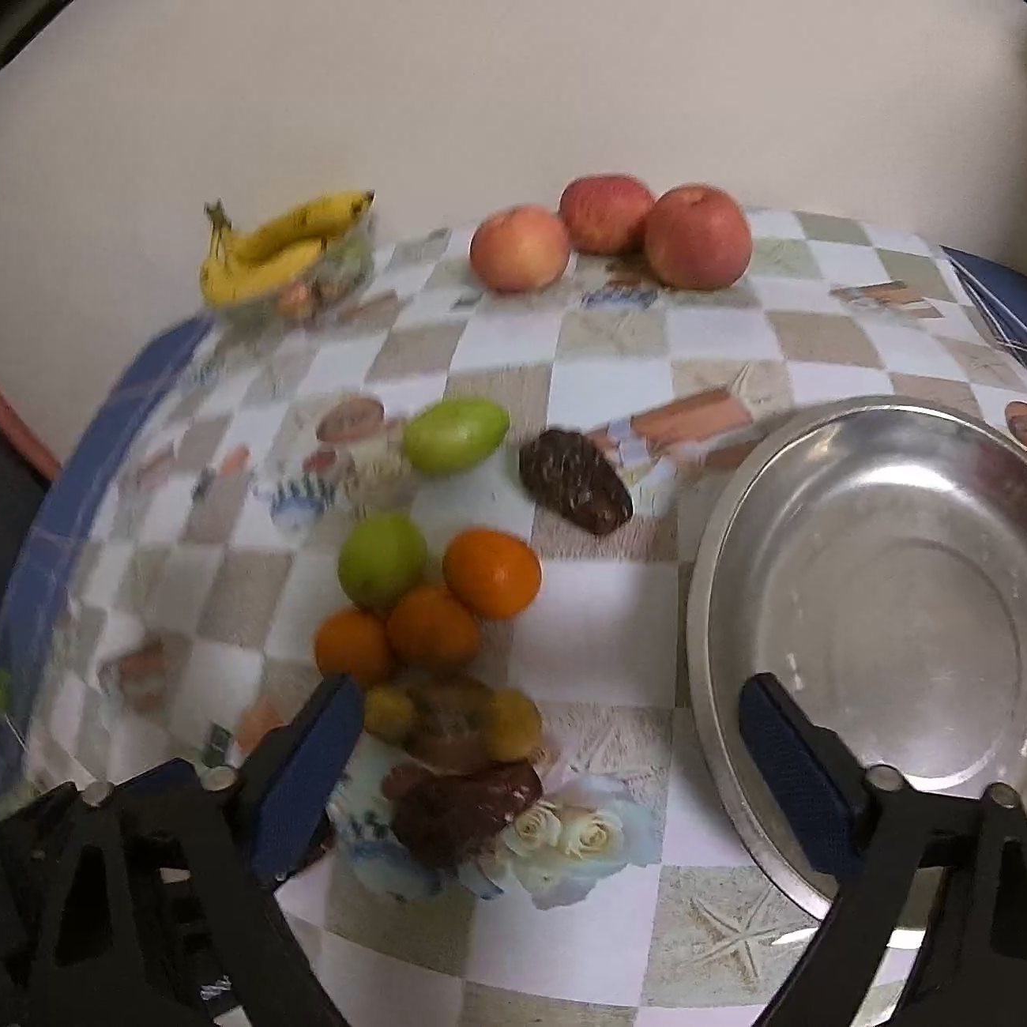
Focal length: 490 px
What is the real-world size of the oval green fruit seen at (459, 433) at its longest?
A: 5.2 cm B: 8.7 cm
A: 5.2 cm
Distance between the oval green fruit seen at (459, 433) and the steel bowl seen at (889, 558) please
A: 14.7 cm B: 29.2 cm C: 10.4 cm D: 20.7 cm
D: 20.7 cm
